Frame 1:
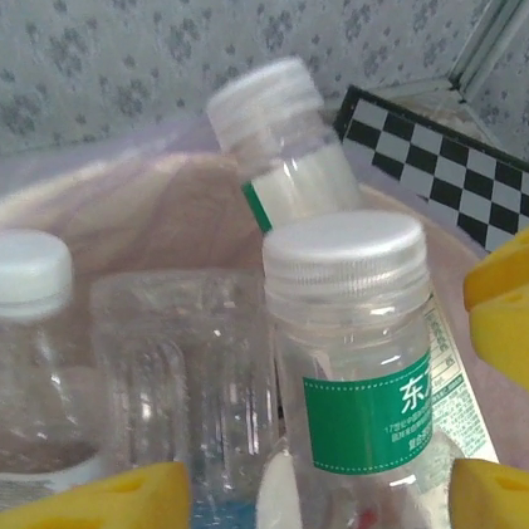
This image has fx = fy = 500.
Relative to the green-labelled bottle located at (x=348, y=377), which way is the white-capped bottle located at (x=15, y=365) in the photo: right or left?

left

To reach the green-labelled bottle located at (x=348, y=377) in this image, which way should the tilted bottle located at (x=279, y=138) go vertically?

down

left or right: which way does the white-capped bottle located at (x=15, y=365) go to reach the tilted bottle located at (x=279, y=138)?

right

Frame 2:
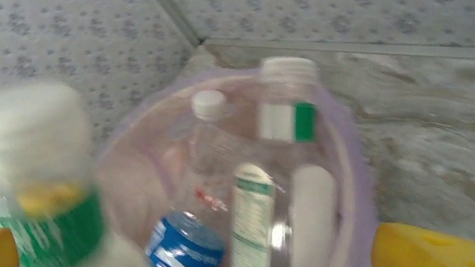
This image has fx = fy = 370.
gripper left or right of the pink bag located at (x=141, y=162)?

right

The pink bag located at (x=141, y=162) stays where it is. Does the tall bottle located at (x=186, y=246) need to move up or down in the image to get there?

up

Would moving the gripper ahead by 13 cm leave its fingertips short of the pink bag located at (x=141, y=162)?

yes

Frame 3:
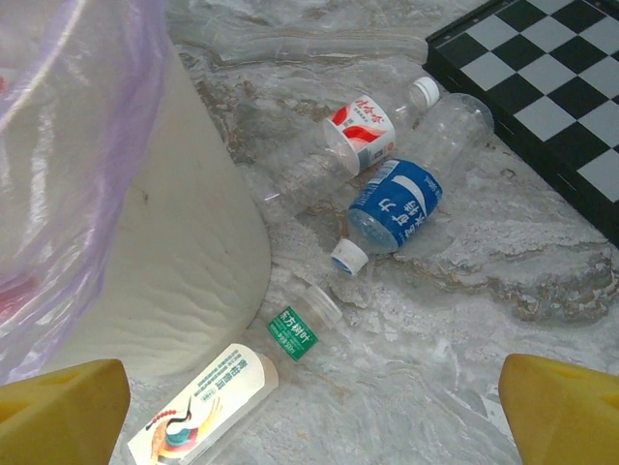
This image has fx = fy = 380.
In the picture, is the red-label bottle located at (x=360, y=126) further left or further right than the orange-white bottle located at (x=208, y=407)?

right

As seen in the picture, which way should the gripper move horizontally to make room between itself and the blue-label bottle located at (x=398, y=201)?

left

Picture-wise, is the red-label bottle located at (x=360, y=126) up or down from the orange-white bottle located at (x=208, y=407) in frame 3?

up

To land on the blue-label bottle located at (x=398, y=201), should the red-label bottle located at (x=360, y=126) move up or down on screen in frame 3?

down

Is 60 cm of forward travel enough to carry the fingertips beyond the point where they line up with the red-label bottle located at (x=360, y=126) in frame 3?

yes

